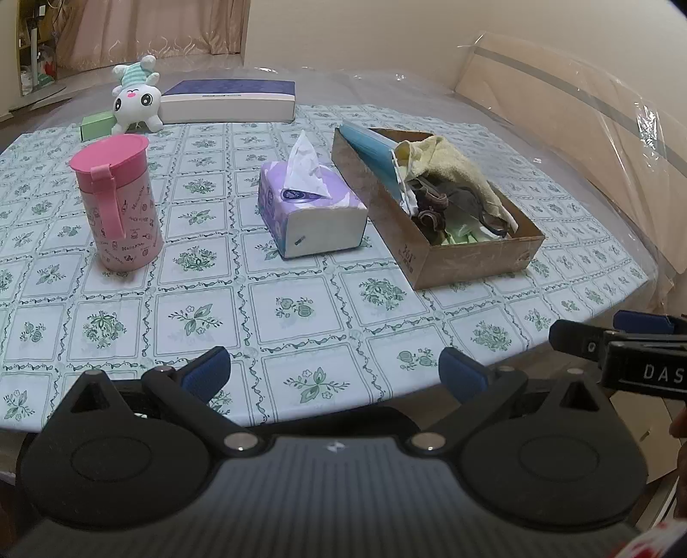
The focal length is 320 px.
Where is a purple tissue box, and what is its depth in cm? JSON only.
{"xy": [309, 210], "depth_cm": 33.0}
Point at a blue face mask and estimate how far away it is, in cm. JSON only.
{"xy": [369, 150], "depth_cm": 43.4}
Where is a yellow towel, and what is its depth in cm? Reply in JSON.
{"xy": [451, 159], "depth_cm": 46.0}
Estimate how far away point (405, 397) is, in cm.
26.9
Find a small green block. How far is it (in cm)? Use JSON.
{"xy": [97, 127], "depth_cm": 54.4}
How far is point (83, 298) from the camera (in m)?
0.272
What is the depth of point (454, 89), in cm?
161.8
